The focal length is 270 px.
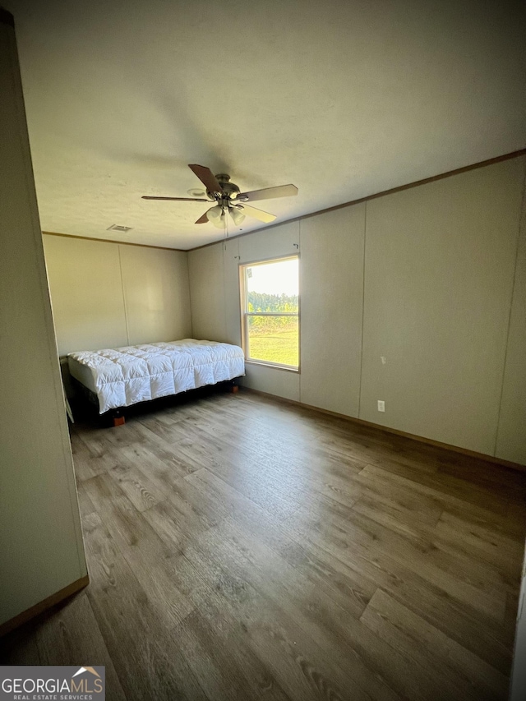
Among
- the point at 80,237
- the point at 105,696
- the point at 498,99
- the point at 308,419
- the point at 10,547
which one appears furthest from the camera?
the point at 80,237

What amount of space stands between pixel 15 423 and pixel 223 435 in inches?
80.3

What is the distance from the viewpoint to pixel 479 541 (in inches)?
63.2

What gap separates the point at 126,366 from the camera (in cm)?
325

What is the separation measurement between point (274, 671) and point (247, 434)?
78.8 inches

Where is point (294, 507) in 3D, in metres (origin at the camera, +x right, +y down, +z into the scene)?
(0.23, 1.12, 1.89)

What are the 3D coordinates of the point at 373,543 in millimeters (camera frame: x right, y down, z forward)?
(664, 1160, 1594)

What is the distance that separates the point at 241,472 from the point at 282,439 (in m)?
0.71

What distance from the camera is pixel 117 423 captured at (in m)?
3.27

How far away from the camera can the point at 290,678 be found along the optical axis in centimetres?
102

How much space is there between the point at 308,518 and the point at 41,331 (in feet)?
6.13

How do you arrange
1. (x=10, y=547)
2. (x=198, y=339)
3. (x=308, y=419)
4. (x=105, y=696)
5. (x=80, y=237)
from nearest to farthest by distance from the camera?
(x=105, y=696) → (x=10, y=547) → (x=308, y=419) → (x=80, y=237) → (x=198, y=339)

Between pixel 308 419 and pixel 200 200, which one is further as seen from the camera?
pixel 308 419

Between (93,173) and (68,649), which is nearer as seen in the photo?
(68,649)

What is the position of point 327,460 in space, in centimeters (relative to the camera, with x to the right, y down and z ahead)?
(60, 102, 246)

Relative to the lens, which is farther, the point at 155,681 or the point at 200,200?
the point at 200,200

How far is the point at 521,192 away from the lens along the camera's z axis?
2061mm

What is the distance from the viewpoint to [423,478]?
2193 millimetres

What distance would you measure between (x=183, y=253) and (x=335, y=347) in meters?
3.85

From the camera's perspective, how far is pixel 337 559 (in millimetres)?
1498

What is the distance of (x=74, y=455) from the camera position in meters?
2.62

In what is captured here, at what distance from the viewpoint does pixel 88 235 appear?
414cm

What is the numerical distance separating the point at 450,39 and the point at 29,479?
2699mm
